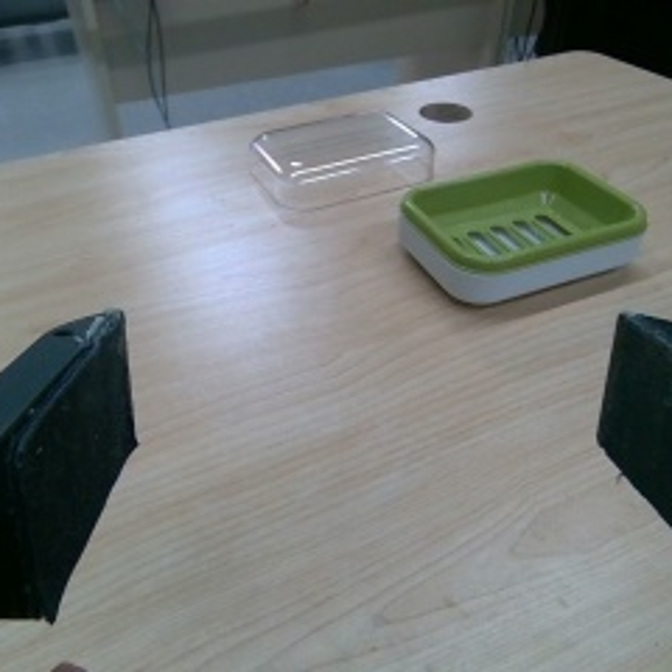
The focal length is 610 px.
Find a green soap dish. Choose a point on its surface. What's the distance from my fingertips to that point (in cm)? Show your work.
Where the fingertips would meet: at (359, 347), depth ~ 11.2 cm
Green soap dish: at (525, 228), depth ~ 39.1 cm
Ahead = object depth - fingertip depth = 39.1 - 11.2 = 27.9 cm
Right of the fingertips ~ 13.1 cm
Down from the fingertips ~ -7.2 cm
Straight-line distance = sqrt(ahead**2 + right**2 + down**2) = sqrt(27.9**2 + 13.1**2 + (-7.2)**2) = 31.7 cm
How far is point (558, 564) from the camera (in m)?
0.23
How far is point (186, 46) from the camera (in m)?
1.47
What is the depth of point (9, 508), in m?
0.07
